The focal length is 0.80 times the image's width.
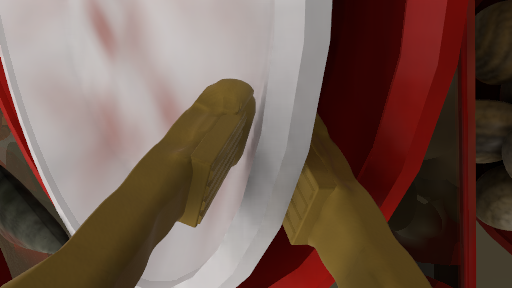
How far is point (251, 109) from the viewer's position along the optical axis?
0.121m

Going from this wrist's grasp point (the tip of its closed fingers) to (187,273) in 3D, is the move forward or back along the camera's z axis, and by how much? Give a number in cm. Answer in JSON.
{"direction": "forward", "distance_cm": 2.6}

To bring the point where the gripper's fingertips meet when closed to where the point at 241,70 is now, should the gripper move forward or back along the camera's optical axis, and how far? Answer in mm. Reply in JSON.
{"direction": "forward", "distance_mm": 27}

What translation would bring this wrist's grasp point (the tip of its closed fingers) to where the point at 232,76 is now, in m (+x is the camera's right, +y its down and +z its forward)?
(-0.009, -0.020, 0.032)

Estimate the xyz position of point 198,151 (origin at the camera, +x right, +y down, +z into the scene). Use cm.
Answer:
(-1.4, 0.2, 9.8)

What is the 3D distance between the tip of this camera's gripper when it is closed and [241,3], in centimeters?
4.9

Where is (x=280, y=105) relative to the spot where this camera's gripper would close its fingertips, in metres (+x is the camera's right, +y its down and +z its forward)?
(0.006, -0.002, -0.038)

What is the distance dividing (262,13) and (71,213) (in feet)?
0.621

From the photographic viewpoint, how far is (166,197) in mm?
88

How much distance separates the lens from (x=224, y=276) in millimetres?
133

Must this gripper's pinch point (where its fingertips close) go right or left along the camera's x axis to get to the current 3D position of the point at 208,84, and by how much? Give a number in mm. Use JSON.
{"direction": "left", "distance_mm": 20}

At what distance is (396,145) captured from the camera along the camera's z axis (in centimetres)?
10.9

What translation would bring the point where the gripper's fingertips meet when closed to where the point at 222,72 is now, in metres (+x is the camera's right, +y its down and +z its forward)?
(-0.013, -0.023, 0.036)

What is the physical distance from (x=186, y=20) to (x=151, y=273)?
117 mm

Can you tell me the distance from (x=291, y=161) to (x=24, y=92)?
0.866 ft

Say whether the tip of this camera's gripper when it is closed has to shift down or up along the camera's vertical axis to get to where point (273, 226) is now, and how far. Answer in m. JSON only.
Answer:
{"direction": "down", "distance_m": 0.030}

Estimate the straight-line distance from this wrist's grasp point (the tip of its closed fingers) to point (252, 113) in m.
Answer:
0.013

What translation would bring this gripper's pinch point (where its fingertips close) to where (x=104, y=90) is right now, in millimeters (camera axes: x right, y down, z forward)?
(-97, -28, 131)

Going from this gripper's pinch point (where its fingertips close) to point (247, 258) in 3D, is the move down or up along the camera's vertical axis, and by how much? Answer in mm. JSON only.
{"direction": "down", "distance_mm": 41}

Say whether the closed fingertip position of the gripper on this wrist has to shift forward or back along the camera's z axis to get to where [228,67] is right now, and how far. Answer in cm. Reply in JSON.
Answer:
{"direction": "forward", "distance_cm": 3.2}
